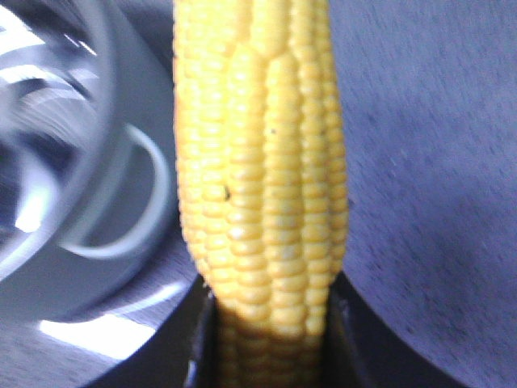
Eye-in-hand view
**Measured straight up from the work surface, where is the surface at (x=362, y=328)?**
232 millimeters.

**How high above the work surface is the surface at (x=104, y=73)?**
136 millimeters.

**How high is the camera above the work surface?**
313 millimeters.

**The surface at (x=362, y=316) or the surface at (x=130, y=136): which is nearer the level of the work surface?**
The surface at (x=130, y=136).

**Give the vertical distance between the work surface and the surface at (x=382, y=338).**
234 millimeters.

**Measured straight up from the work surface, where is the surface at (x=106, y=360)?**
0 millimeters.

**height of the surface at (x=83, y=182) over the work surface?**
134 millimeters.

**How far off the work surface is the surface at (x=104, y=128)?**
136 millimeters.

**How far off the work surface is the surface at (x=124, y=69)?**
123 millimeters.

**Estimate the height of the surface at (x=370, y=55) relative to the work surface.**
0 millimeters.

